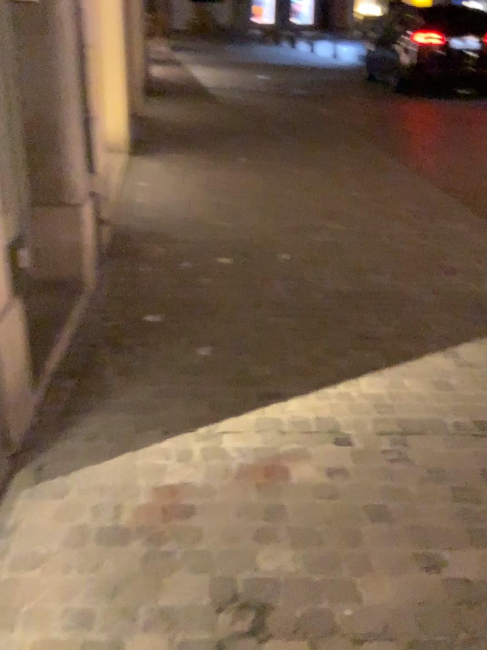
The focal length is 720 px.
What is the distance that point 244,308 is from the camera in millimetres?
3603

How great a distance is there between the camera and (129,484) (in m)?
2.22

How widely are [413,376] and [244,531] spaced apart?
4.02ft

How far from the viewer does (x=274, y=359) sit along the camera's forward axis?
121 inches

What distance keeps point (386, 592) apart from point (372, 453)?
0.64 metres

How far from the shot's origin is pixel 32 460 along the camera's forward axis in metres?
2.32

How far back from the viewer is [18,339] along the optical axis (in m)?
2.46

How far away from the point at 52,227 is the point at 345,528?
218 centimetres

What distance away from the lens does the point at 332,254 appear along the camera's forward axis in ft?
14.7

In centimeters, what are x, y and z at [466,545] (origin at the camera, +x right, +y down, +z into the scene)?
(63, 62, 201)

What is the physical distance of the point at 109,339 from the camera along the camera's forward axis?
3209mm

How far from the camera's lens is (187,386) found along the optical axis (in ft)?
9.27

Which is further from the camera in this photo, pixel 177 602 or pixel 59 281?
pixel 59 281

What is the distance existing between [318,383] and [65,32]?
1.92 m

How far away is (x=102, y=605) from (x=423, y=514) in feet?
3.14

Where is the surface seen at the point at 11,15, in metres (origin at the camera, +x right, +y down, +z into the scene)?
(-1.02, -1.37, 3.21)

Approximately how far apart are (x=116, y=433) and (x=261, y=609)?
931 millimetres

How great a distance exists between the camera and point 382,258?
4.46 metres

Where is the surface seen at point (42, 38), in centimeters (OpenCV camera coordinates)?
(-89, -127, 322)
